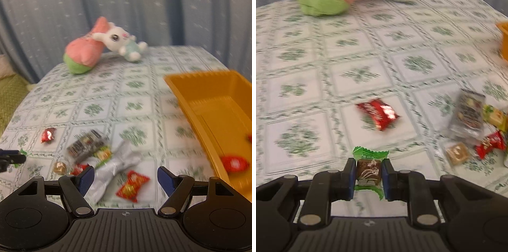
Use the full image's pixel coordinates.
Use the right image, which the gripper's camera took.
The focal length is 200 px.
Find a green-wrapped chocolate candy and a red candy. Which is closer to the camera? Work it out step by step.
Green-wrapped chocolate candy: pixel (369, 171), depth ≈ 13.5 cm
Red candy: pixel (379, 112), depth ≈ 23.3 cm
Compare the depths: 13.5 < 23.3
Closer: green-wrapped chocolate candy
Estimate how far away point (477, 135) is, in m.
0.209
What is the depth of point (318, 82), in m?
0.284
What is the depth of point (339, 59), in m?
0.315
